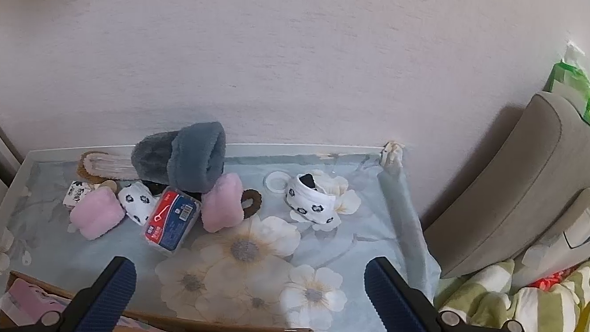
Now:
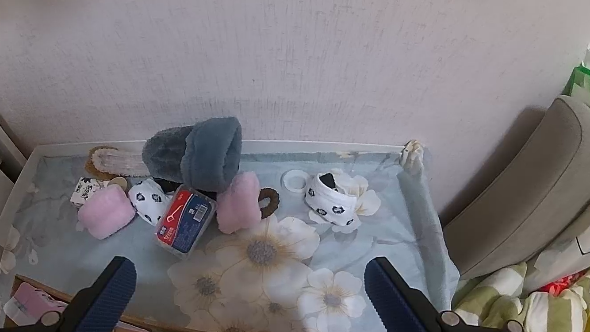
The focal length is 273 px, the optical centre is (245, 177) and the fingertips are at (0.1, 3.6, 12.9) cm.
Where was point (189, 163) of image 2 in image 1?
[174, 165]
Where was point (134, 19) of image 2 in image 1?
[119, 28]
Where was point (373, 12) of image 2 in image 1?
[345, 18]
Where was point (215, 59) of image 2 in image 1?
[196, 66]
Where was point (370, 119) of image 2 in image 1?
[348, 120]
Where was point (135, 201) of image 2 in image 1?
[124, 202]
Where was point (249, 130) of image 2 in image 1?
[231, 134]
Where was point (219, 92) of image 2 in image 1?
[200, 97]
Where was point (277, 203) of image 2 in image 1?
[259, 204]
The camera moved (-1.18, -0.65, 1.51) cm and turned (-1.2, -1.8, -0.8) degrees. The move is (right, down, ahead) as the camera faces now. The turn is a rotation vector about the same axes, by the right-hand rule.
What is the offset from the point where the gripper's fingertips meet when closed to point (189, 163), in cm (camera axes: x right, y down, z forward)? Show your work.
Match in image 1: (174, 165)
Lens distortion: small
Without the rotation = (174, 165) rotated by (1.2, 1.8, 0.8) degrees = (183, 158)
Shift in x = 183 - 189 = -6 px, too small to triangulate
Estimated depth ≈ 29.6 cm
Right of the camera ≈ -6.3 cm
Down from the camera ≈ -1.6 cm
Offset = (right, down, depth) - fingertips = (-6.3, -1.6, 29.6) - (0.1, 3.6, 12.9) = (-6.4, -5.2, 16.7) cm
Between the fingers? no
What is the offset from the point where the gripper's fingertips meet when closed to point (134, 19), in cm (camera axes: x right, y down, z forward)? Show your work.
Match in image 1: (119, 28)
Lens distortion: too large to triangulate
Estimated depth ≈ 22.9 cm
Right of the camera ≈ -11.5 cm
Down from the camera ≈ -16.3 cm
Offset = (right, down, depth) - fingertips = (-11.5, -16.3, 22.9) - (0.1, 3.6, 12.9) = (-11.6, -19.9, 10.0) cm
Between the fingers? no
